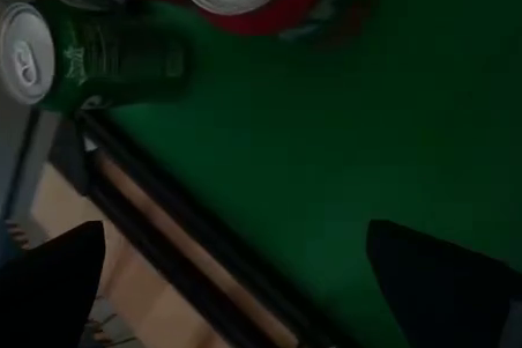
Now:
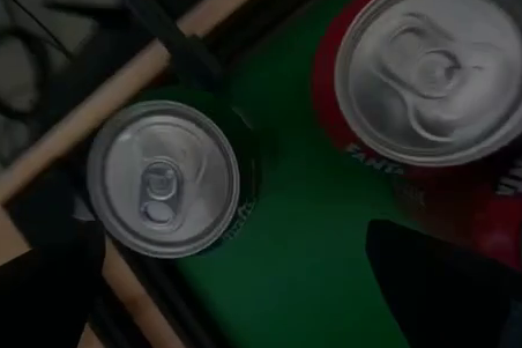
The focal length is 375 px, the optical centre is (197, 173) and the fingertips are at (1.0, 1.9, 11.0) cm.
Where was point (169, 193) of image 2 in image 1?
[29, 61]
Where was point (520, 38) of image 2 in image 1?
out of view
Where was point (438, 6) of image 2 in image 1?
out of view
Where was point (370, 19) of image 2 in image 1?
out of view
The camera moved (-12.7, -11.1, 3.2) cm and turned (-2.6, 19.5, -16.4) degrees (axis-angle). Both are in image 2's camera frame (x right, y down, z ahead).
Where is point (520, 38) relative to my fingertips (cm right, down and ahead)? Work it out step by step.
Match in image 1: out of view, so can't triangulate
Depth ≈ 9.6 cm
Right of the camera = (x − centre x) × depth ÷ focal length = (520 − 197) × 9.6 ÷ 375 = 8.3 cm
Down from the camera = (y − centre y) × depth ÷ focal length = (38 − 173) × 9.6 ÷ 375 = -3.5 cm
From the fingertips = (right, down, depth) − fingertips = (8.3, -3.5, 9.6) − (1.0, 1.9, 11.0) = (7.3, -5.4, -1.4) cm
Is that point where the fingertips would close? no
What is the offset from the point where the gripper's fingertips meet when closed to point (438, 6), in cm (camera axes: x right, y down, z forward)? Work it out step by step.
Match in image 1: out of view, so can't triangulate
Depth ≈ 9.9 cm
Right of the camera = (x − centre x) × depth ÷ focal length = (438 − 197) × 9.9 ÷ 375 = 6.4 cm
Down from the camera = (y − centre y) × depth ÷ focal length = (6 − 173) × 9.9 ÷ 375 = -4.4 cm
From the fingertips = (right, down, depth) − fingertips = (6.4, -4.4, 9.9) − (1.0, 1.9, 11.0) = (5.4, -6.3, -1.1) cm
Is that point where the fingertips would close? no
